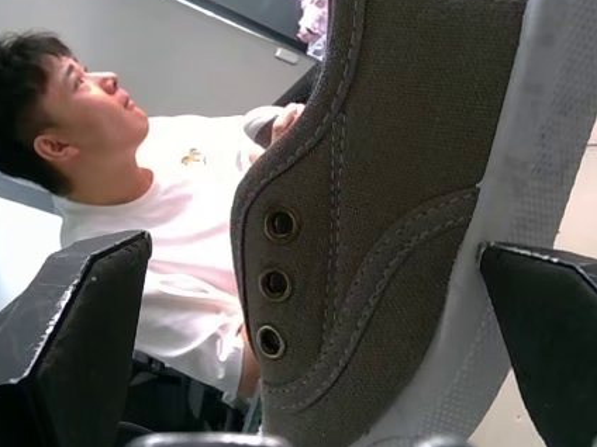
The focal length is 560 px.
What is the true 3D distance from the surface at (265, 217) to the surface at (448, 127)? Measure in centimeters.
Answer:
4.0
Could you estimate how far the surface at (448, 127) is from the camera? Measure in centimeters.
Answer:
10.7
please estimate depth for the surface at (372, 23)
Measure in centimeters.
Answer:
10.3
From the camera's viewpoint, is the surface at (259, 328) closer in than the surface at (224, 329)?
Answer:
Yes.
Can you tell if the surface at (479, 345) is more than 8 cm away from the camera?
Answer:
Yes.
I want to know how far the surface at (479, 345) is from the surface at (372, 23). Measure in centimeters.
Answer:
6.7
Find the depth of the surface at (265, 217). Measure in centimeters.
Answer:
11.6
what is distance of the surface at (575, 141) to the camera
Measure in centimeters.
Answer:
10.8
